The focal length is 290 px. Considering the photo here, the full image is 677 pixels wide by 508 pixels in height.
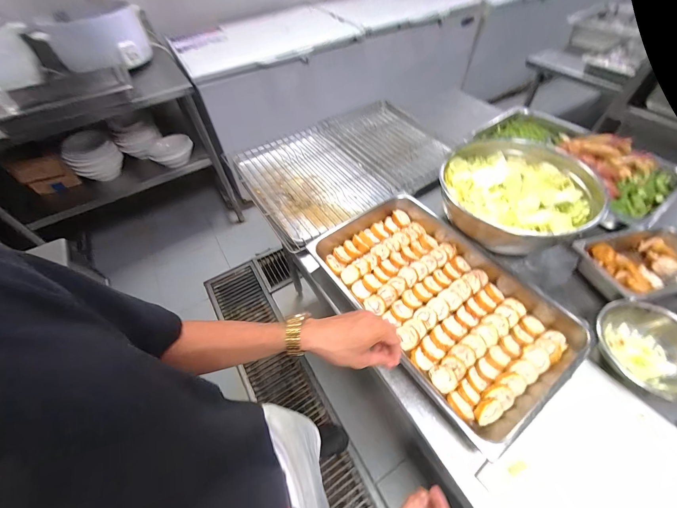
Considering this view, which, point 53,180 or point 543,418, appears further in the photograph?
point 53,180

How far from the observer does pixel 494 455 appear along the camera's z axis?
43.5 cm

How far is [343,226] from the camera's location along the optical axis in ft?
2.470

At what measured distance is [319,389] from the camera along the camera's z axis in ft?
4.589

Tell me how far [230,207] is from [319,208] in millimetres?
1622

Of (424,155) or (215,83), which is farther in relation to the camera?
(215,83)

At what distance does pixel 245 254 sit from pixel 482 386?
1.907 meters

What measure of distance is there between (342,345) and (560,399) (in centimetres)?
45.1

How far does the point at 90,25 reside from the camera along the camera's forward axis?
4.480ft

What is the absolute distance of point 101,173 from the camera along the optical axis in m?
1.649

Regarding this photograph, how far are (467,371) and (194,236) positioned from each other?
219.0 cm

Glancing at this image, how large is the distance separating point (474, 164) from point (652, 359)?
55.4 centimetres

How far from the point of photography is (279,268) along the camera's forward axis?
1.931 m

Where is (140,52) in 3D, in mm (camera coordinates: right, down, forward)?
(-1086, -1102, 1591)

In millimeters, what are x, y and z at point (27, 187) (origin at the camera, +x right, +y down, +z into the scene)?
(-1831, -391, 1714)

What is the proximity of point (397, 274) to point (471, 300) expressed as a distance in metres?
0.166

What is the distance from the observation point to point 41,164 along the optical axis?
1.646 meters

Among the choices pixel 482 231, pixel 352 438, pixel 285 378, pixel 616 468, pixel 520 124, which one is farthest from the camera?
pixel 285 378

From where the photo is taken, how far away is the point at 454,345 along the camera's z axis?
570 millimetres

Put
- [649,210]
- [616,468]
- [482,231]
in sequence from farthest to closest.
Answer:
1. [649,210]
2. [482,231]
3. [616,468]

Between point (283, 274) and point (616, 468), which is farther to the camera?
point (283, 274)

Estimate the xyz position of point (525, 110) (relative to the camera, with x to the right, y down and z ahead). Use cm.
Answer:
(68.2, -52.1, 105.5)

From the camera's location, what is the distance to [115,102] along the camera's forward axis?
1431 mm
